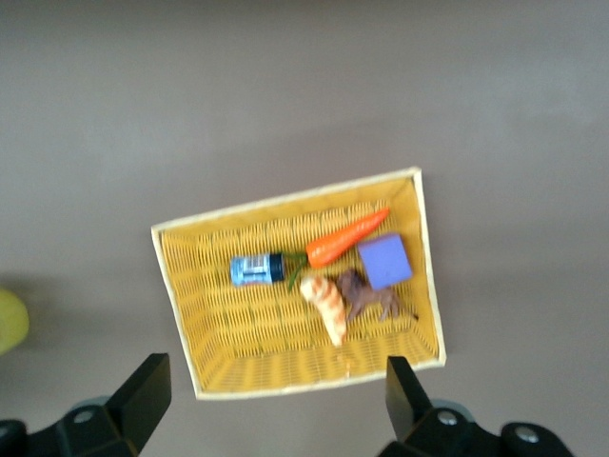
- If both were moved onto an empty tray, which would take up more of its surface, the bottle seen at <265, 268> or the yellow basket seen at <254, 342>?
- the yellow basket
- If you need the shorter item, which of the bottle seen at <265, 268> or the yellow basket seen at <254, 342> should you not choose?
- the yellow basket
